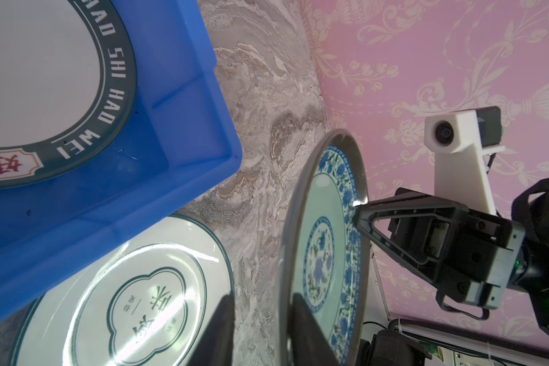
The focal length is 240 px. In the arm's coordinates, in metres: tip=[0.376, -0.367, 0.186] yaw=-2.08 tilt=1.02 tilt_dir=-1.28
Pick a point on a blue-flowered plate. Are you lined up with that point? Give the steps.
Blue-flowered plate: pixel (325, 247)
Going straight down, the gripper lands at: (115, 262)
Error right in the image: about 0.070 m
Error up in the image: about 0.016 m
Image right, in the arm's axes = (cos(yaw), sin(yaw)) = (cos(-2.08), sin(-2.08)) = (-0.487, -0.873)
Image up, in the arm's axes = (-sin(yaw), cos(yaw)) = (0.873, -0.487)
Move = error right * image right + error up * image up = 0.070 * (-0.487, -0.873) + 0.016 * (0.873, -0.487) = (-0.020, -0.069) m
Goal = tip + move = (0.376, -0.367) + (-0.020, -0.069) = (0.356, -0.436) m
Distance to move = sqrt((-0.020)^2 + (-0.069)^2) = 0.072 m
Lined up (within 0.02 m)? 0.072 >= 0.02, so no
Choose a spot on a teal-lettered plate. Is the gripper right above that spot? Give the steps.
Teal-lettered plate: pixel (115, 327)
Going straight down, the gripper lands at: (115, 262)
Error right in the image: about 0.006 m
Error up in the image: about -0.050 m
Image right, in the arm's axes = (cos(yaw), sin(yaw)) = (cos(-2.08), sin(-2.08)) = (-0.487, -0.873)
Image up, in the arm's axes = (-sin(yaw), cos(yaw)) = (0.873, -0.487)
Move = error right * image right + error up * image up = 0.006 * (-0.487, -0.873) + (-0.050) * (0.873, -0.487) = (-0.047, 0.019) m
Goal = tip + move = (0.376, -0.367) + (-0.047, 0.019) = (0.329, -0.348) m
Distance to move = sqrt((-0.047)^2 + 0.019^2) = 0.051 m
Lined up (within 0.02 m)? 0.051 >= 0.02, so no
